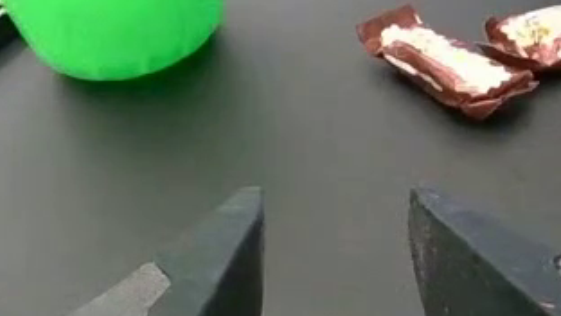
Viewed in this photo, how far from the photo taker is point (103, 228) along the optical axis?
0.255 metres

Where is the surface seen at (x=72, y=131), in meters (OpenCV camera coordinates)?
(-0.109, -0.014, 0.306)

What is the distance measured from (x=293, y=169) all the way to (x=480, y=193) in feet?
0.267

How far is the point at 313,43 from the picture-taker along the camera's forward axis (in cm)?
33.8

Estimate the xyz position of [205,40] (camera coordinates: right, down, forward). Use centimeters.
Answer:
(-4.4, -6.9, 34.0)

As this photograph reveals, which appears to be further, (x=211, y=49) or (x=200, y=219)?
(x=211, y=49)

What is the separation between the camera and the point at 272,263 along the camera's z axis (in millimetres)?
231

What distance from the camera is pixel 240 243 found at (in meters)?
0.081

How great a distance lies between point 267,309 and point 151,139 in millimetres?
117

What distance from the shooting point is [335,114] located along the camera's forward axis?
0.290m

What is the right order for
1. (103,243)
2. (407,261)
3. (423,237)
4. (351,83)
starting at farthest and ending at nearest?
(351,83)
(103,243)
(407,261)
(423,237)

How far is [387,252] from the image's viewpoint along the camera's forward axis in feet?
0.747

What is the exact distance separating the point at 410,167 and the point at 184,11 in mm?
146

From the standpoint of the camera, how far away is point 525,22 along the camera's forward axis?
0.953ft

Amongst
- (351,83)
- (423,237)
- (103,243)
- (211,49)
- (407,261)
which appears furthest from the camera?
(211,49)

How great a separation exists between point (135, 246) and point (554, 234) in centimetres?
16.7

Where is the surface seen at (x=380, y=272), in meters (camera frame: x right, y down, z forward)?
(0.038, 0.043, 0.222)

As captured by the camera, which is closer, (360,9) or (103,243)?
(103,243)

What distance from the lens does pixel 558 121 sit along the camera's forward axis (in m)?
0.267

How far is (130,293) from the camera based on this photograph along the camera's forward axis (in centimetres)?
6.8

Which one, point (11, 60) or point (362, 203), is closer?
point (362, 203)

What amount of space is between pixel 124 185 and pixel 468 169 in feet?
0.509

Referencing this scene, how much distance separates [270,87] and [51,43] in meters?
0.120
